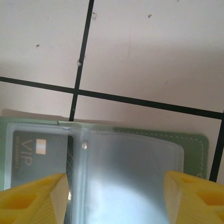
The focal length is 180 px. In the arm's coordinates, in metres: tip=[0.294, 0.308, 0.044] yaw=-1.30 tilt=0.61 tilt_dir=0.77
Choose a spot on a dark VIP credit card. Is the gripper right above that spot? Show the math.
Dark VIP credit card: at (39, 154)
Spot straight below the gripper: (129, 168)
Gap right in the image ≈ -0.073 m
Gap up in the image ≈ 0.007 m
Image right, in the arm's axes = (cos(yaw), sin(yaw)) = (cos(-1.30), sin(-1.30)) = (0.267, -0.964)
Image up, in the arm's axes = (-sin(yaw), cos(yaw)) = (0.964, 0.267)
Move = gap right × image right + gap up × image up = -0.073 × (0.267, -0.964) + 0.007 × (0.964, 0.267) = (-0.013, 0.072) m
New position = tip + move = (0.294, 0.308) + (-0.013, 0.072) = (0.281, 0.380) m
Length of the move = √((-0.013)² + 0.072²) = 0.073 m
Lined up (within 0.02 m)? 0.073 ≥ 0.02, so no
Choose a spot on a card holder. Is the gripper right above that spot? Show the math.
Card holder: at (190, 144)
Spot straight below the gripper: (129, 168)
Gap right in the image ≈ 0.038 m
Gap up in the image ≈ 0.015 m
Image right, in the arm's axes = (cos(yaw), sin(yaw)) = (cos(-1.30), sin(-1.30)) = (0.267, -0.964)
Image up, in the arm's axes = (-sin(yaw), cos(yaw)) = (0.964, 0.267)
Move = gap right × image right + gap up × image up = 0.038 × (0.267, -0.964) + 0.015 × (0.964, 0.267) = (0.025, -0.033) m
New position = tip + move = (0.294, 0.308) + (0.025, -0.033) = (0.319, 0.275) m
Length of the move = √(0.025² + (-0.033)²) = 0.041 m
Lined up (within 0.02 m)? 0.041 ≥ 0.02, so no
